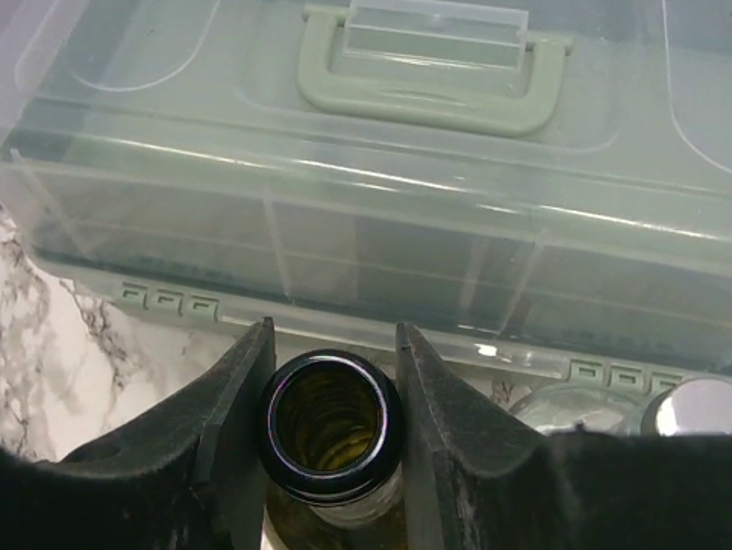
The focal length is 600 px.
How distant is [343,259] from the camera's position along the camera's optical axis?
0.279 meters

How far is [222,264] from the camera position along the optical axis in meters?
0.303

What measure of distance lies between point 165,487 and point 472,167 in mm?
191

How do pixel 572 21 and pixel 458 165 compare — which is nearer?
pixel 458 165

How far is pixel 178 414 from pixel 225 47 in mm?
214

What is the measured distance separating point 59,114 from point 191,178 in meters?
0.063

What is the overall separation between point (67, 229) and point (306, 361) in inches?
9.00

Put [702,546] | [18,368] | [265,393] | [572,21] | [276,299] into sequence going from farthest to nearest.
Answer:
[18,368], [276,299], [572,21], [265,393], [702,546]

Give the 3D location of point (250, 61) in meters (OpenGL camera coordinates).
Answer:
(-0.051, 0.094, -0.259)

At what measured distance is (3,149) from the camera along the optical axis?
252 millimetres

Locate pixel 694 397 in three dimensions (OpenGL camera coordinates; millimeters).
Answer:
(91, -34, -163)

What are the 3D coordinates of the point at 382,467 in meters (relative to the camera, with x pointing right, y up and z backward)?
(0.003, -0.036, -0.111)

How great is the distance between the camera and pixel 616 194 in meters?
0.228

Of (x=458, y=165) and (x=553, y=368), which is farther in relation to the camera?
(x=553, y=368)

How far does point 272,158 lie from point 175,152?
1.59 inches

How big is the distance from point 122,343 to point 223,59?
247 mm

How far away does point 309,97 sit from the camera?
24.8cm

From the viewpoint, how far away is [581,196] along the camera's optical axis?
0.227 meters

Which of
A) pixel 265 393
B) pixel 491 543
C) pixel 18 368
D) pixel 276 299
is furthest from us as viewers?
pixel 18 368

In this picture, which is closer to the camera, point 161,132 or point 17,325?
point 161,132

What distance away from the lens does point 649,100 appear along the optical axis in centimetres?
24.7

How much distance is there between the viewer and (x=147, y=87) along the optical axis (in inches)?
9.91

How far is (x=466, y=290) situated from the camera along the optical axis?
28.1cm
